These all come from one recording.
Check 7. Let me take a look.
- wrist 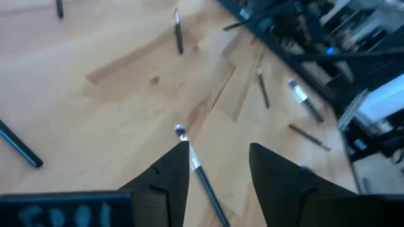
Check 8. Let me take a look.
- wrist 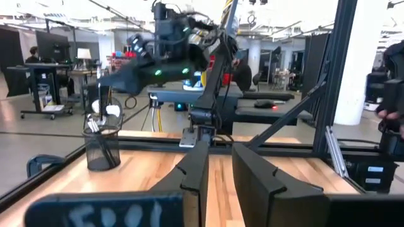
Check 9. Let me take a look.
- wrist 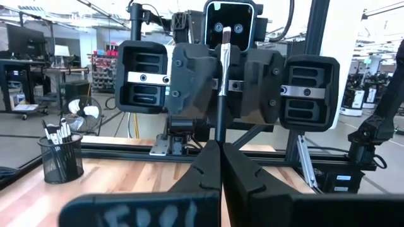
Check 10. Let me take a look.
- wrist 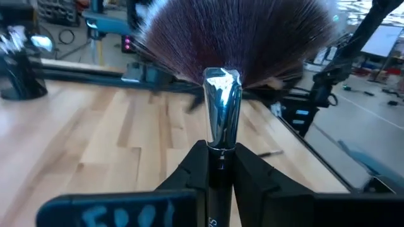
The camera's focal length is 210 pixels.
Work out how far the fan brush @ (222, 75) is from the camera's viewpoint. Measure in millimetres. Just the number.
85

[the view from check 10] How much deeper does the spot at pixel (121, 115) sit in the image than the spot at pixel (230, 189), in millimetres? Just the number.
347

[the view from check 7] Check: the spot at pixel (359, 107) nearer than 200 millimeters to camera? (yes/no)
No.

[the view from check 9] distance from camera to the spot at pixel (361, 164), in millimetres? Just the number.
636

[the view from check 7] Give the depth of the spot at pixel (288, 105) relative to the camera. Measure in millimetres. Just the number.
418

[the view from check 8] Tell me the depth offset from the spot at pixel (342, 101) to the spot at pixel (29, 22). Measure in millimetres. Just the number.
702

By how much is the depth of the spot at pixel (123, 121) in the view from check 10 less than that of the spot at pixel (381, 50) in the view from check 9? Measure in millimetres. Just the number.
4060

